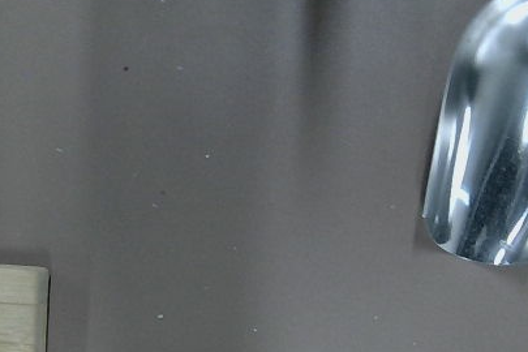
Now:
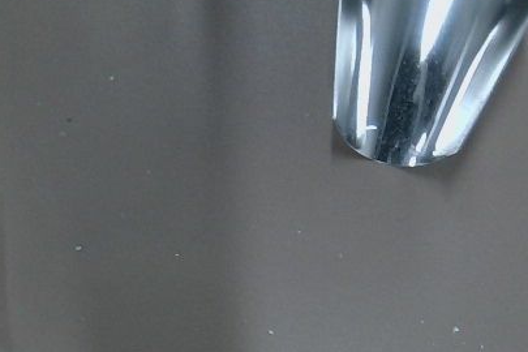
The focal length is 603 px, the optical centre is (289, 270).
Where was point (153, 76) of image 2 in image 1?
[247, 157]
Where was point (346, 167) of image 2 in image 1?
[426, 259]
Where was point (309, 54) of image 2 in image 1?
[400, 148]
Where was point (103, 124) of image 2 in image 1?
[195, 199]
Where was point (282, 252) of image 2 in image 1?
[358, 335]
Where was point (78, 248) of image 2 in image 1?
[160, 316]
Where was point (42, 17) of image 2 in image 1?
[144, 92]
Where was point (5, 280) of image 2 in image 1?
[86, 341]
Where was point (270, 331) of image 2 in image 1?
out of view
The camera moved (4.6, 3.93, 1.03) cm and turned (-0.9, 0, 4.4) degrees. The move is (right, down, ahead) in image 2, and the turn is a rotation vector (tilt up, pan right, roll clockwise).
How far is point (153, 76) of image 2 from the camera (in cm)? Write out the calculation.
Same point in image 1: (247, 157)
Lens distortion: small
Without the rotation = (247, 157) rotated by (0.9, 0, -4.4) degrees = (238, 151)
Disparity in x = 238 - 153 = 85 px
Pixels from centre = 238 - 289 = -51 px
Depth = (focal length · move right - pixels from centre · move ahead) / disparity = (603 · 4.6 - (-51) · 1.03) / 85 = (2773.8 - (-52.53)) / 85 = 2826.33 / 85 = 33.3 cm
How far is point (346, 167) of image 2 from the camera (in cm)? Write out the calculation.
Same point in image 1: (426, 259)
Lens distortion: small
Without the rotation = (426, 259) rotated by (0.9, 0, -4.4) degrees = (424, 239)
Disparity in x = 424 - 346 = 78 px
Pixels from centre = 424 - 289 = 135 px
Depth = (focal length · move right - pixels from centre · move ahead) / disparity = (603 · 4.6 - 135 · 1.03) / 78 = (2773.8 - 139.05) / 78 = 2634.75 / 78 = 33.8 cm
